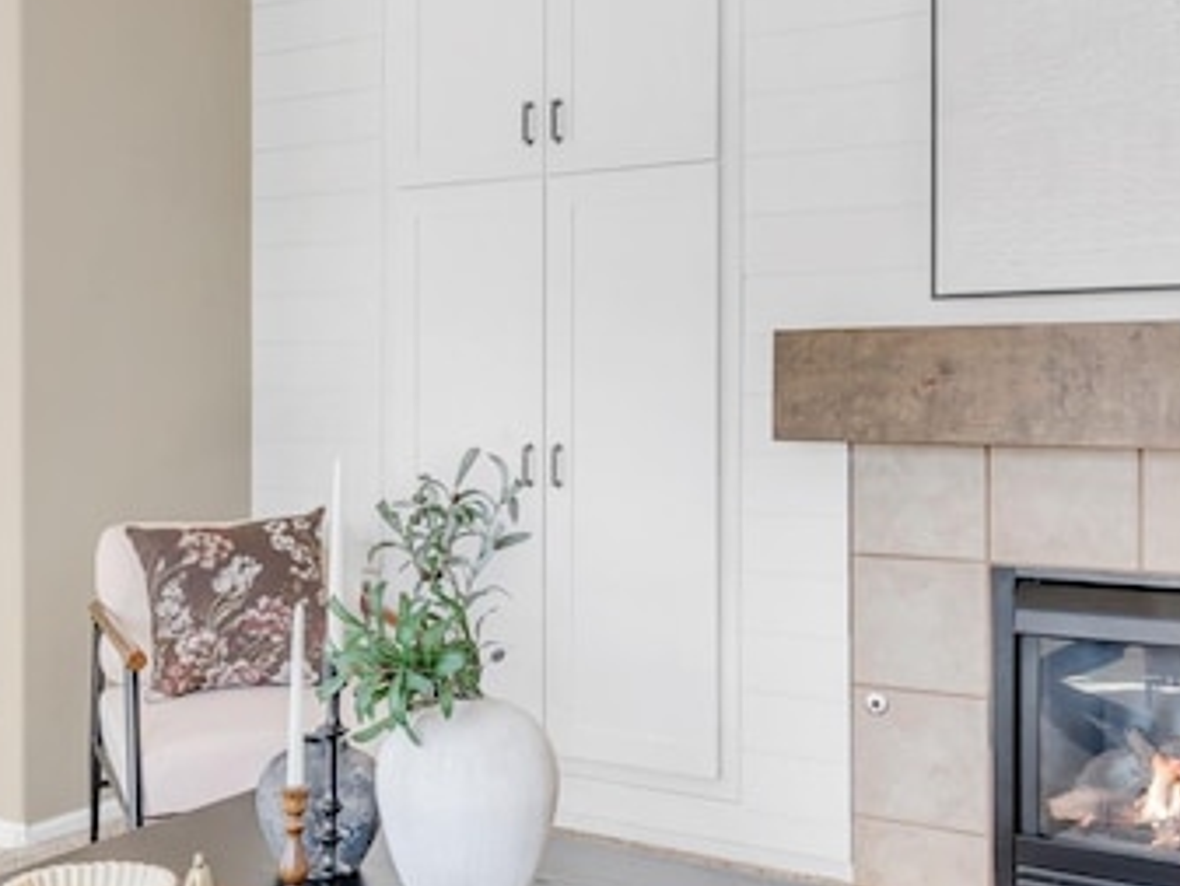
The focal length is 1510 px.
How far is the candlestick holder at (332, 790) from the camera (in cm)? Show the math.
Edge pixels: (329, 698), (341, 877)
Real size ≈ 23.2 cm
Size in pixels = √((341 - 329)² + (877 - 698)²) = 179 px
Depth = focal length × real size / size in pixels = 1510 × 23.2 / 179 = 195.7 cm
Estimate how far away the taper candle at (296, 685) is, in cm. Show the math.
Edge pixels: (301, 603), (295, 790)
Real size ≈ 22.6 cm
Size in pixels = √((301 - 295)² + (790 - 603)²) = 187 px
Depth = focal length × real size / size in pixels = 1510 × 22.6 / 187 = 182.5 cm
